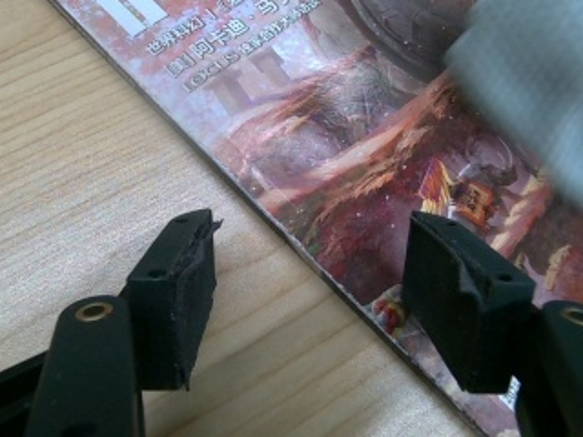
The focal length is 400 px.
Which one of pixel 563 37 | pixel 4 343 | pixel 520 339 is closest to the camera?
pixel 520 339

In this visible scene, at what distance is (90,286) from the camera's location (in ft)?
0.331

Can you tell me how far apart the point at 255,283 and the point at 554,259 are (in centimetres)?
8.8

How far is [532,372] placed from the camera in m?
0.065

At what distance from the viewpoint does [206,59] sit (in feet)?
0.411

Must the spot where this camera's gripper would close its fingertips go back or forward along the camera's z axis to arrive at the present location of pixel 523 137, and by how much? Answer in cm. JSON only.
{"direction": "forward", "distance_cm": 1.9}

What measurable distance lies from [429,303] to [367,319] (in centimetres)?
2.7

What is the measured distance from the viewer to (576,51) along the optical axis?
0.374ft

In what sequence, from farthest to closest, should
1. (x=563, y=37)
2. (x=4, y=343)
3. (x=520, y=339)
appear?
(x=563, y=37) > (x=4, y=343) > (x=520, y=339)

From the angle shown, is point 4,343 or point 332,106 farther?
point 332,106

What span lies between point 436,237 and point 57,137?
0.107 m

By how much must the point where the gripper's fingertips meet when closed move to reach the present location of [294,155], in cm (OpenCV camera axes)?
(-0.3, -2.6, 0.5)

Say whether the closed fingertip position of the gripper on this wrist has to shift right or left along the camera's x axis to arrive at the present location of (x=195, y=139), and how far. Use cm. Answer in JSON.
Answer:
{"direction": "left", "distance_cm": 3.3}

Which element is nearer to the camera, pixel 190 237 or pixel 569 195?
pixel 190 237

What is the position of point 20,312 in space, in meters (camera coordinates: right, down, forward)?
(-0.068, 0.024, 0.096)

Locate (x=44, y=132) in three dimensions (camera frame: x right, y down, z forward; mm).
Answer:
(-73, -26, 113)

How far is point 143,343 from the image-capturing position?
6.8 cm

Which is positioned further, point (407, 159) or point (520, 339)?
point (407, 159)

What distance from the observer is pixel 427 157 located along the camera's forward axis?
0.126 metres

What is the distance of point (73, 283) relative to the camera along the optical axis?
0.329 ft

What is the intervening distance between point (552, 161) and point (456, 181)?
0.035m

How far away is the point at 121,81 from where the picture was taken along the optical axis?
123 mm

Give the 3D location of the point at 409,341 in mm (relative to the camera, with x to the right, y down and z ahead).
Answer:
(31, 33, 107)

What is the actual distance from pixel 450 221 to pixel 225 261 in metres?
0.059

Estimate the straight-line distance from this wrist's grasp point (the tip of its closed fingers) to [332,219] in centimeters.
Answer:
1.1

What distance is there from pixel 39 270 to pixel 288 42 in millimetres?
103

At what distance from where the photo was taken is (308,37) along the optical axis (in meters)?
0.134
